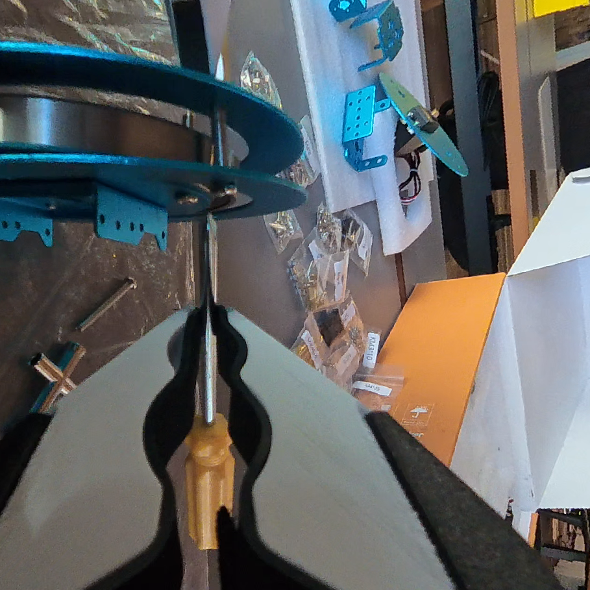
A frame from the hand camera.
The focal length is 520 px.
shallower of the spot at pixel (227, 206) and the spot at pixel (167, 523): the spot at pixel (167, 523)
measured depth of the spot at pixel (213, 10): 11.0 centimeters
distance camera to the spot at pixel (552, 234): 61.1 centimeters
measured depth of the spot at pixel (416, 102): 55.1 centimeters
